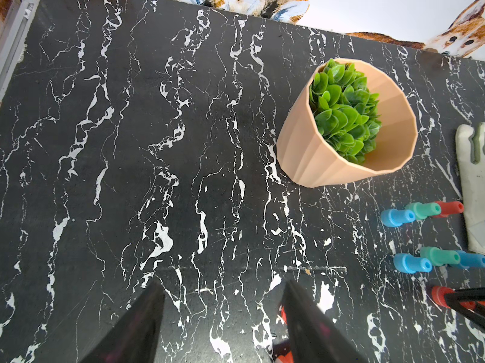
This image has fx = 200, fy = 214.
lens-to-red cap seen at [451, 207] distance (metres): 0.316
side offset from the gripper to the potted plant seen at [320, 150] (metres): right 0.097
axial distance tip to the potted plant seen at [320, 150] (metres): 0.137
the red cap seen at [451, 207] lateral side relative to the gripper: right
